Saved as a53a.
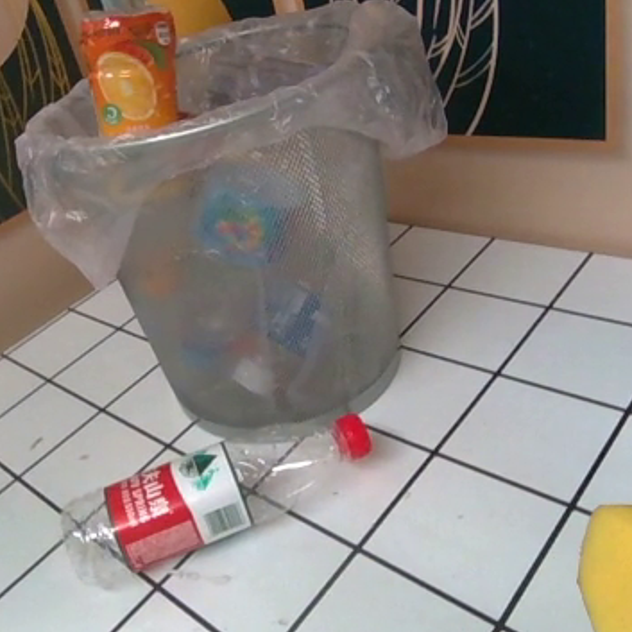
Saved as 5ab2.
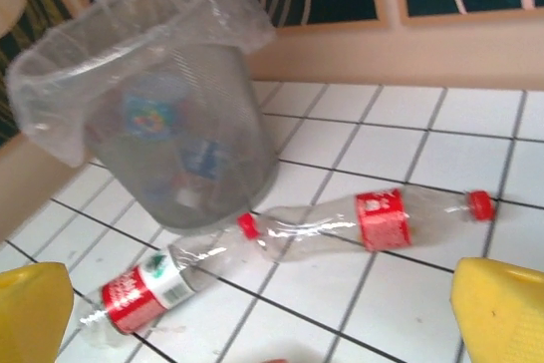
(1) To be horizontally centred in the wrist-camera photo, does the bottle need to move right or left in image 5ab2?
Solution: left
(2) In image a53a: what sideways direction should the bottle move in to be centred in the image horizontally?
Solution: right
